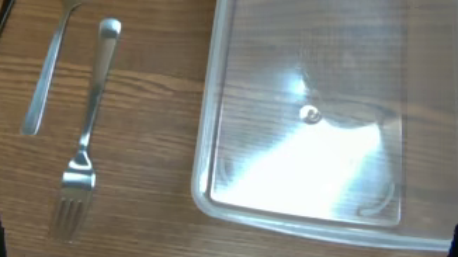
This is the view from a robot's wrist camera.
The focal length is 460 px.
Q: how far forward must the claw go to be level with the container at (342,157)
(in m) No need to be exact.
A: About 0.24 m.
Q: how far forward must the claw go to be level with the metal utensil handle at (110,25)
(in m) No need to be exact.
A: About 0.31 m.
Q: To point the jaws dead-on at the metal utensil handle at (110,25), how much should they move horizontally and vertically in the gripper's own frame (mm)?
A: 106 mm left / 68 mm down.
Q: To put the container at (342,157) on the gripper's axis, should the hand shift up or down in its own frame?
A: Down.
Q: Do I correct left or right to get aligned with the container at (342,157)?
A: Right.
